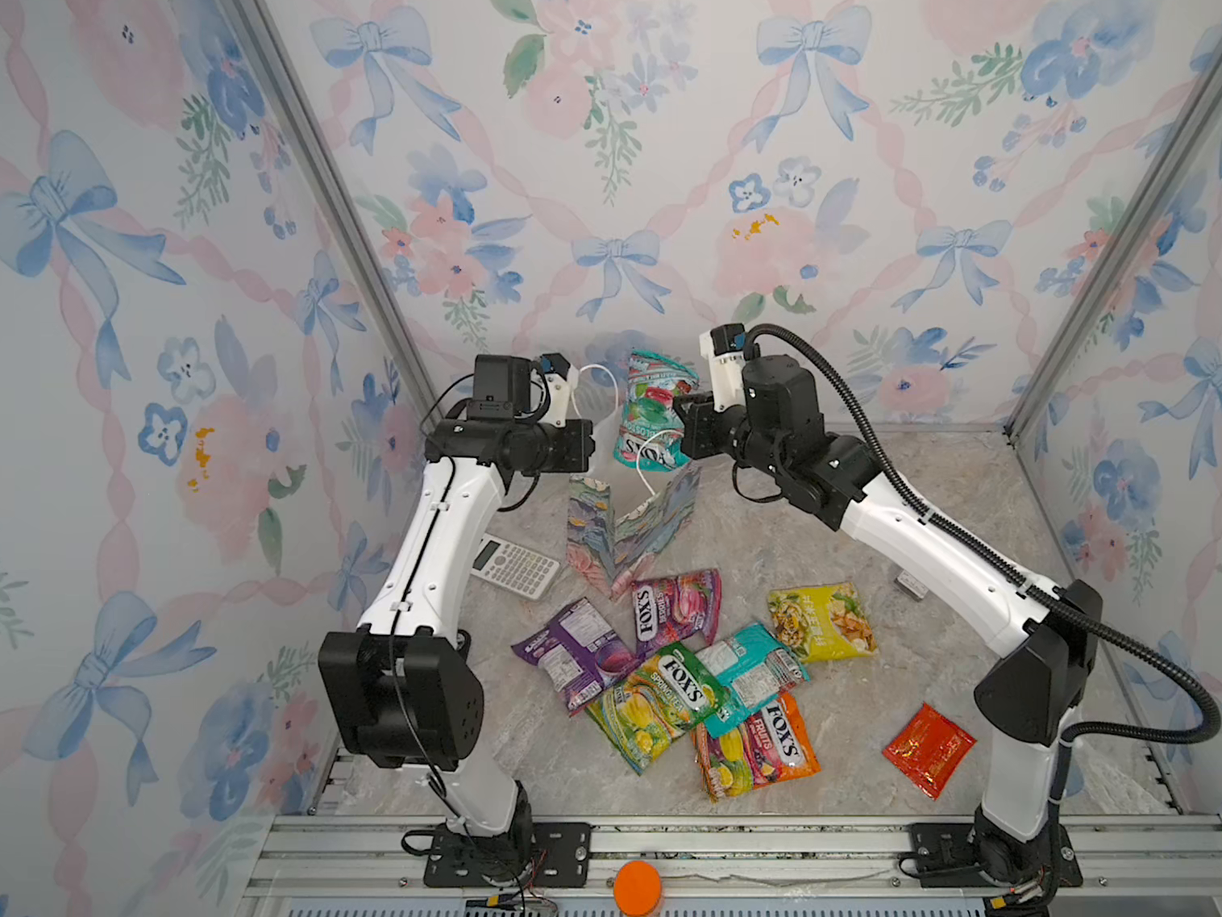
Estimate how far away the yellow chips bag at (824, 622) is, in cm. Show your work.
Real size: about 15.1 cm
Endpoints: (777, 629), (870, 614)
Size in pixels = sqrt((870 - 777)^2 + (629 - 614)^2) = 94 px
Focal length: about 600 px
Depth = focal length * real size / size in pixels = 600 * 15.1 / 94 = 96.4 cm
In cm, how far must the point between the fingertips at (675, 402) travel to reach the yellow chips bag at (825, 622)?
43.1
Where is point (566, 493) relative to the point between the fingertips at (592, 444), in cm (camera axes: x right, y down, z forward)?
-3.4, 6.9, -1.7
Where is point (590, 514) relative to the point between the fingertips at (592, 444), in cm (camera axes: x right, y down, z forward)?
-0.7, 9.9, 1.8
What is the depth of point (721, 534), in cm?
107.1
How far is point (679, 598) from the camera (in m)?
0.938
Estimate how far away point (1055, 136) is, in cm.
85.1
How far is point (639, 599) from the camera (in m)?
0.958
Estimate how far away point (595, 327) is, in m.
1.089
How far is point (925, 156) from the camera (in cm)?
87.3
